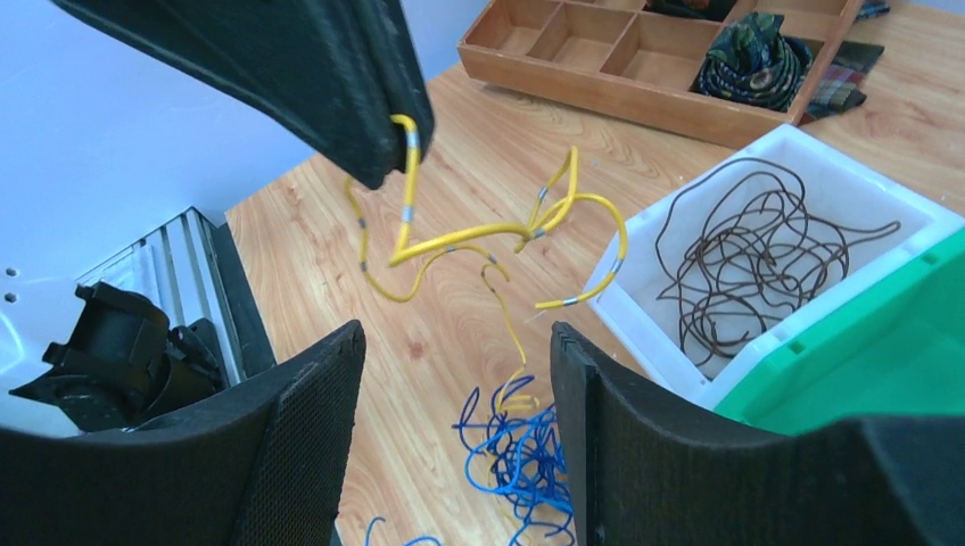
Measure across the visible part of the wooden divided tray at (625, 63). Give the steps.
Actual size: about 35.0 cm
Opposite edges: (468, 73), (824, 73)
Apparent size = 824 - 468 = 356 px
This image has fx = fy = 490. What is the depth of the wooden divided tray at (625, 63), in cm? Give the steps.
Distance = focal length * actual size / apparent size = 490 * 35.0 / 356 = 48.2 cm
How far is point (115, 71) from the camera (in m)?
0.511
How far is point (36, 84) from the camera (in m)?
0.487
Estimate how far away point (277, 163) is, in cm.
66.2
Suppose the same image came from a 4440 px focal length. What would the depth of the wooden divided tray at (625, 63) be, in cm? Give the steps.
Distance = focal length * actual size / apparent size = 4440 * 35.0 / 356 = 436.5 cm
